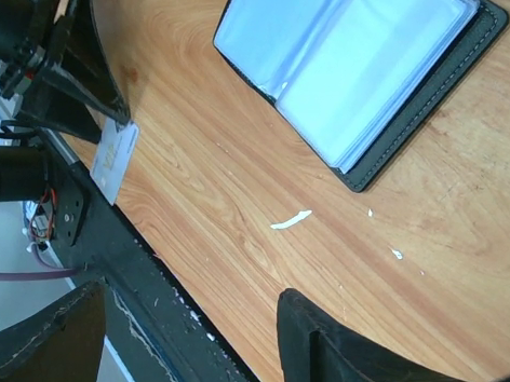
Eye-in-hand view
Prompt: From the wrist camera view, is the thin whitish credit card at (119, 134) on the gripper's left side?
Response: Yes

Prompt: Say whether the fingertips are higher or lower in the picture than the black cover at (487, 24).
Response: In the picture, the fingertips appear lower than the black cover at (487, 24).

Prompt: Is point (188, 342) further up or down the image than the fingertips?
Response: Point (188, 342) is further down in the image.

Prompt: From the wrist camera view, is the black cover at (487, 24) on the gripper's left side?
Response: No

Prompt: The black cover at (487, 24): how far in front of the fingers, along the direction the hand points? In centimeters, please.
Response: 12 centimeters ahead.

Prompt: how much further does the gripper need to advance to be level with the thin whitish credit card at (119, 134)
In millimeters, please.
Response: 266 millimeters ahead.

